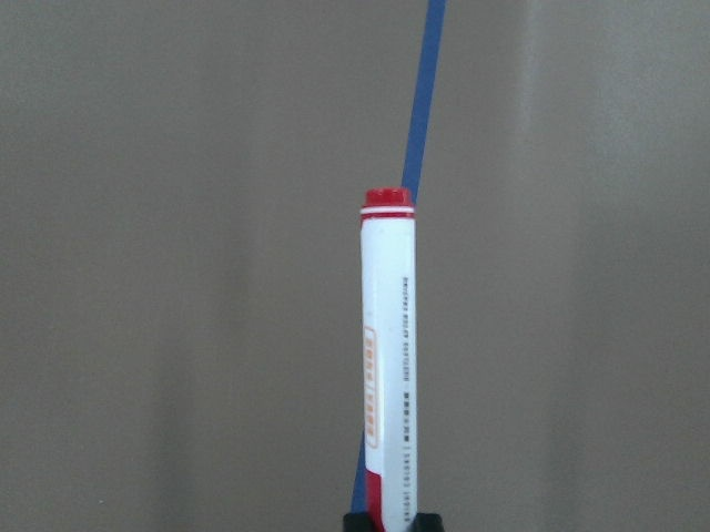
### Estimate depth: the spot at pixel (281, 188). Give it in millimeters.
It's roughly 283 mm from the lens.

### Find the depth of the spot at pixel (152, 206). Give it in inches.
Around 11.1 in.

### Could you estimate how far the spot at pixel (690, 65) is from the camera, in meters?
0.307 m.

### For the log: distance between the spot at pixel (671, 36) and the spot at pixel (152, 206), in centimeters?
Roughly 32.1 cm.

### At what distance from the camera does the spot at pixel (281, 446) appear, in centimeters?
It's about 28.3 cm away.

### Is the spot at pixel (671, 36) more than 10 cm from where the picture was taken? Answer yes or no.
yes

